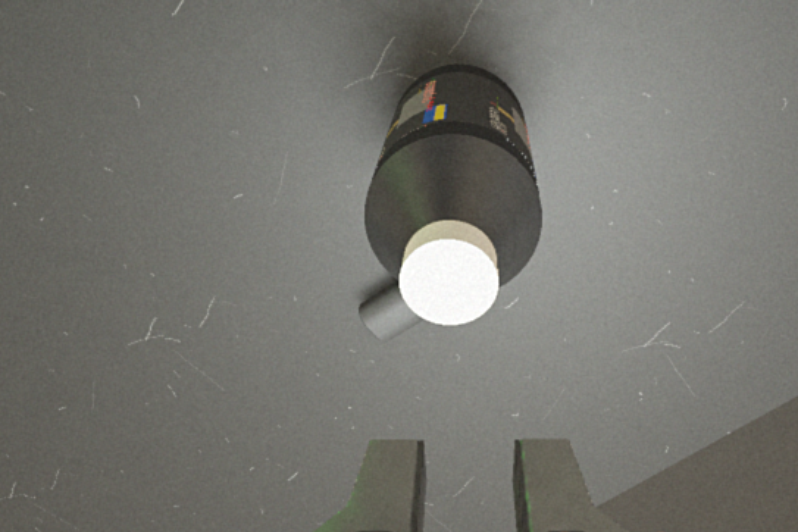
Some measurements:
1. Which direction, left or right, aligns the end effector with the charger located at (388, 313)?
left
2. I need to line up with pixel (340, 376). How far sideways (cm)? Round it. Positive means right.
-8
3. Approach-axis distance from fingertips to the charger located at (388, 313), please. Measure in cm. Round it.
20
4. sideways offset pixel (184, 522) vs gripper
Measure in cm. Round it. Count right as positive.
-22
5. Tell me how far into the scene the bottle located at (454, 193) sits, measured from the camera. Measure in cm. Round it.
20
